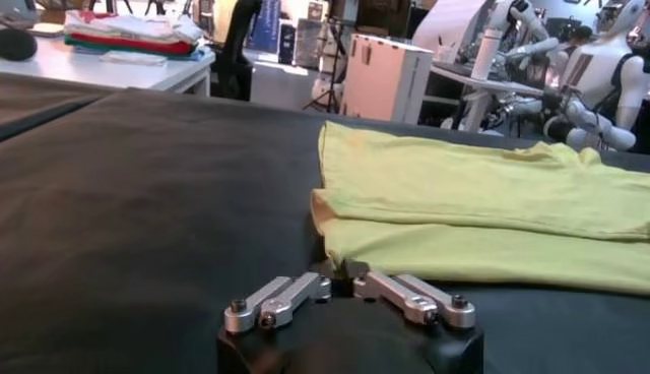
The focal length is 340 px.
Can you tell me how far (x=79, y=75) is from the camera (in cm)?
58.5

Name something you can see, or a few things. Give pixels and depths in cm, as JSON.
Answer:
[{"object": "shirt", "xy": [488, 204], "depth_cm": 35.9}]

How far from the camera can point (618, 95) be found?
1704 millimetres

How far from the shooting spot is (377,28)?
2.10 metres

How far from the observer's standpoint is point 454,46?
86.75 inches

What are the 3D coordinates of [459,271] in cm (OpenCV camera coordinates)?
(9.8, 6.1, 24.2)

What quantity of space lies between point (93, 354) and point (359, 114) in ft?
5.02

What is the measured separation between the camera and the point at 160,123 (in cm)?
43.1

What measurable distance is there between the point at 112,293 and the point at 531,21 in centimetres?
304.9

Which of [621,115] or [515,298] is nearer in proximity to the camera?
[515,298]

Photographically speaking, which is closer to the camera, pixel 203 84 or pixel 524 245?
pixel 524 245

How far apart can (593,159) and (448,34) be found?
6.868ft

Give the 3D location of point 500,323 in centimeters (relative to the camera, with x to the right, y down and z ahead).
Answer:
(11.2, 8.7, 21.3)

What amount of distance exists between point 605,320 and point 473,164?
0.879 ft

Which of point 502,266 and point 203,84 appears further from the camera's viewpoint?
point 203,84

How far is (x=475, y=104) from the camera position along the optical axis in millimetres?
1515

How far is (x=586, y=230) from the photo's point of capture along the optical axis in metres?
0.34

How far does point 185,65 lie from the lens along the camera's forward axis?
2.653 ft
